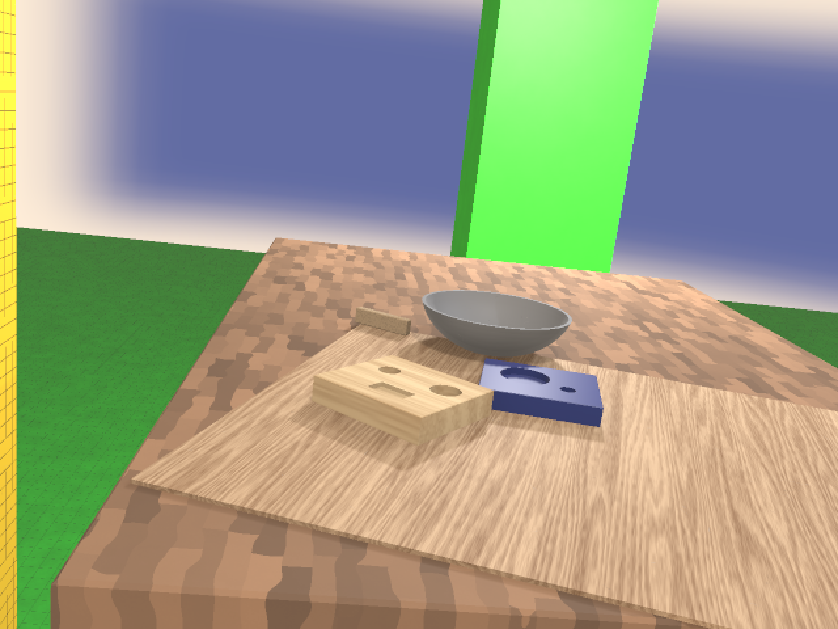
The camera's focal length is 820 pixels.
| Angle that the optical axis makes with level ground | 14 degrees |
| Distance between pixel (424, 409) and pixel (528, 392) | 10.0 centimetres |
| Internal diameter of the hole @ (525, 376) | 3.7 centimetres |
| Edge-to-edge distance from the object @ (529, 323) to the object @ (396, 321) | 1.7 centimetres |
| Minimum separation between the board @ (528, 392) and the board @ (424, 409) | 0.5 centimetres |
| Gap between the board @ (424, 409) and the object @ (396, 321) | 12.1 centimetres |
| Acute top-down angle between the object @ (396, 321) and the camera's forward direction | 63 degrees |
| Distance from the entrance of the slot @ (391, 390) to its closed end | 0.3 centimetres |
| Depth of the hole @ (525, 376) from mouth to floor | 0.5 centimetres |
